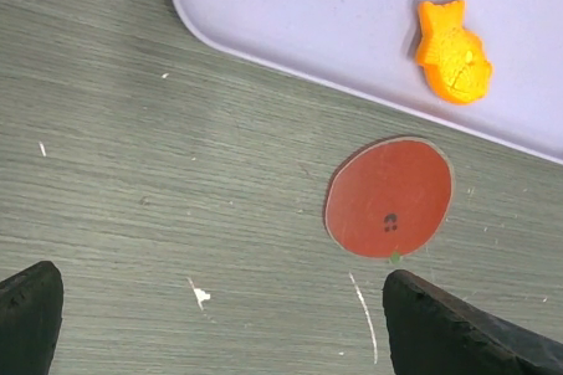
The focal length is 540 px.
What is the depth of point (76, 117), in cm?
26.0
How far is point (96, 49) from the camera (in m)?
0.251
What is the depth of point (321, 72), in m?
0.285
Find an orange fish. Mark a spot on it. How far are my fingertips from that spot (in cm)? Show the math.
Where the fingertips would meet: at (219, 277), depth ≈ 14.9 cm
Orange fish: at (451, 51), depth ≈ 28.5 cm
Ahead = object depth - fingertip depth = 28.5 - 14.9 = 13.6 cm
Right of the fingertips ≈ 12.2 cm
Down from the fingertips ≈ -10.4 cm
Total distance = sqrt(ahead^2 + right^2 + down^2) = sqrt(13.6^2 + 12.2^2 + (-10.4)^2) = 21.0 cm
